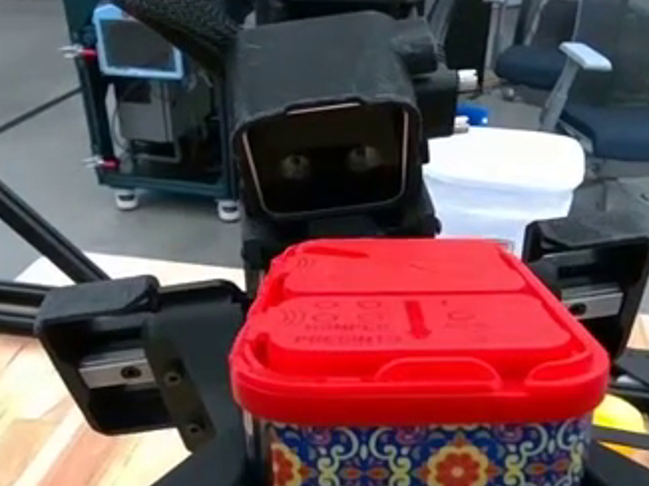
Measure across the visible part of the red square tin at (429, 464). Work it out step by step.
Real size ≈ 3.8 cm
Edge pixels: (267, 464), (582, 464)
Size in pixels = 582 − 267 = 315 px
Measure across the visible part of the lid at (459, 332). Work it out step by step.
Real size ≈ 4.3 cm
Edge pixels: (241, 332), (586, 332)
Size in pixels = 586 − 241 = 345 px
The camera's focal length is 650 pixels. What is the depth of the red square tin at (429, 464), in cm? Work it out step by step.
Distance = focal length × real size / size in pixels = 650 × 3.8 / 315 = 7.8 cm
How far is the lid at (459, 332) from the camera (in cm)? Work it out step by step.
Distance = focal length × real size / size in pixels = 650 × 4.3 / 345 = 8.1 cm
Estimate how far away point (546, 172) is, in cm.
156.6
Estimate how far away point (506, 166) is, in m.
1.58
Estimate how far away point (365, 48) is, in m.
0.17
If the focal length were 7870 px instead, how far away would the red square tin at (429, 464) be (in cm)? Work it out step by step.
Distance = focal length × real size / size in pixels = 7870 × 3.8 / 315 = 94.9 cm
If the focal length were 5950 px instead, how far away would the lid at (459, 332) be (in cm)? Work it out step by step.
Distance = focal length × real size / size in pixels = 5950 × 4.3 / 345 = 74.2 cm
